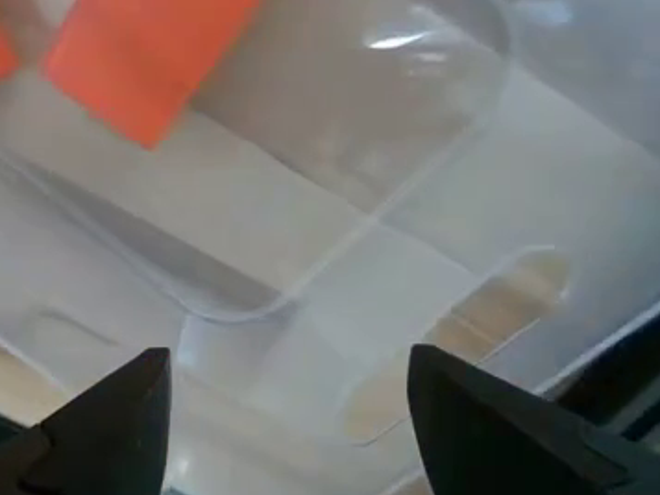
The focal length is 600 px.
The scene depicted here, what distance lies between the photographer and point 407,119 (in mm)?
167

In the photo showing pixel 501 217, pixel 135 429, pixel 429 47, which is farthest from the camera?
pixel 501 217

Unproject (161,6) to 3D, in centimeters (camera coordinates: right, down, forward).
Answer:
(-3.3, -4.8, 11.6)

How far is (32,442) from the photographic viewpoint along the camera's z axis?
0.210 ft

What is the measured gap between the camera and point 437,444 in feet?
0.31

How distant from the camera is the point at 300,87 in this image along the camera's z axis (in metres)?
0.16

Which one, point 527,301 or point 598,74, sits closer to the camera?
point 598,74

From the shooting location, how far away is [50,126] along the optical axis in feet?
0.52

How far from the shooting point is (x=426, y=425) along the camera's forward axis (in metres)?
0.10

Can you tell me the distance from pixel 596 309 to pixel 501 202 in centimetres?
4.9

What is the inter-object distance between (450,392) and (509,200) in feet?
0.33

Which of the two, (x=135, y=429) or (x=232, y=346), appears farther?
(x=232, y=346)

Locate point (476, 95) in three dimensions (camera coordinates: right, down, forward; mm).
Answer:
(37, -40, 166)

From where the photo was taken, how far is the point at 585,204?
18.1cm

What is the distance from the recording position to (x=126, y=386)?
0.08 m

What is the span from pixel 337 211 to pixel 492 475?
10.5 cm

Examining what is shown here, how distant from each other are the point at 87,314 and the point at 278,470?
9.0 centimetres

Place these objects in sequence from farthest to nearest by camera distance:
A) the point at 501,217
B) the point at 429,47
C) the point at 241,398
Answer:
the point at 241,398
the point at 501,217
the point at 429,47

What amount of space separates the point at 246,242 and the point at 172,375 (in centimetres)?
5.5

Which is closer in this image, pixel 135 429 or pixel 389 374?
pixel 135 429

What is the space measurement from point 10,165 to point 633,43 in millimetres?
169

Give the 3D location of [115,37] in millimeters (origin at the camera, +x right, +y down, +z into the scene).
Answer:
(-44, -43, 118)

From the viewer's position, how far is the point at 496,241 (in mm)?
184
